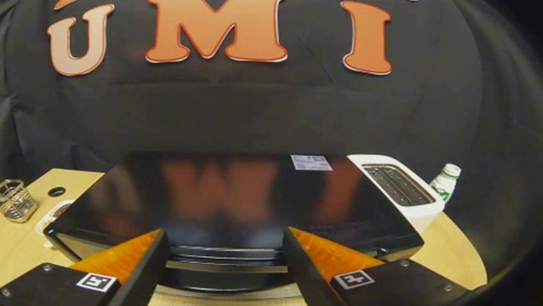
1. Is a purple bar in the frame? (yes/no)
no
2. The metal handle bar is how far from the camera in inches?
6.3
